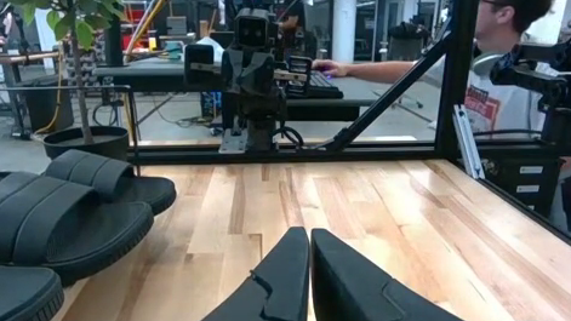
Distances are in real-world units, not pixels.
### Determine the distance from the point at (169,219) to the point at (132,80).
The distance is about 66 cm.

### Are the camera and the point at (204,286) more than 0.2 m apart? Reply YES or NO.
YES

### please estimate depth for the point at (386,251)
The depth is 47 cm.

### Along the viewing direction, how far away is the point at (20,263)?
Depth: 30 cm.

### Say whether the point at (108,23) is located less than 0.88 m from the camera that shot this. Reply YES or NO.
YES

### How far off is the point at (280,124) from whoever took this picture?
Maybe 77 cm.

